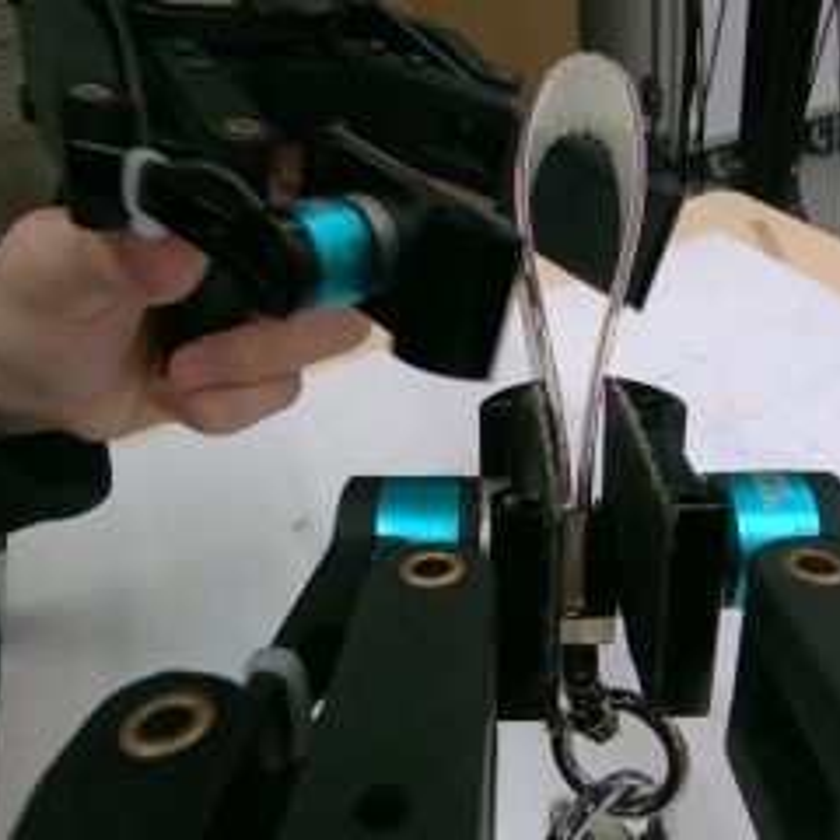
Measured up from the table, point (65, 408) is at 0.156 m.
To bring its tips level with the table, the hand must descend 0.194 m.
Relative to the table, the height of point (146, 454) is 0.000 m.
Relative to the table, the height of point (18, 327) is 0.185 m.
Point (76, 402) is 0.158 m above the table.
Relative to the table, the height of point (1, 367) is 0.173 m.
